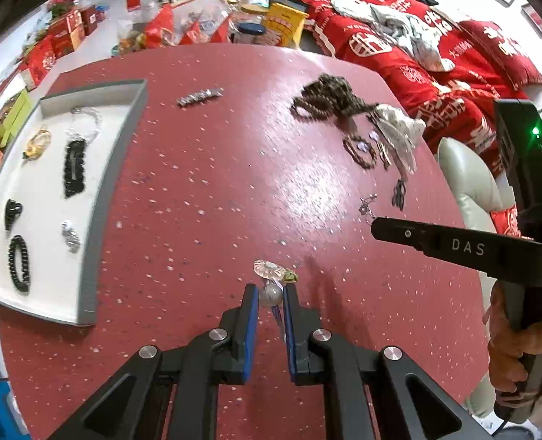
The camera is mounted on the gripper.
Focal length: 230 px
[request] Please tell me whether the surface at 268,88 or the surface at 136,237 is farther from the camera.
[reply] The surface at 268,88 is further away.
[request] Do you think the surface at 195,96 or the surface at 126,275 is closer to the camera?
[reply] Going with the surface at 126,275.
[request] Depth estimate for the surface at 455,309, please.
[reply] Looks like 25.0 cm.
